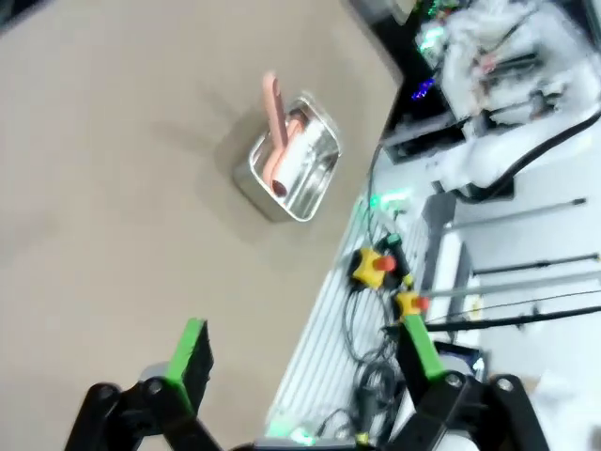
Operator: How far is the surface at (164, 235) from me, looking through this camera? (Unit: mm) Return JSON.
Robot: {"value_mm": 379}
Operator: Locate a control box with one point. Return JSON.
Robot: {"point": [376, 268]}
Operator: Point to the table. Return JSON.
Robot: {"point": [114, 188]}
Operator: What's the camera depth reading for the surface at (166, 153)? (Unit: mm) Return JSON.
Robot: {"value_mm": 393}
Operator: Find the steel pan. Give the pixel, then the depth in mm. Return JSON.
Robot: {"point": [292, 164], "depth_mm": 500}
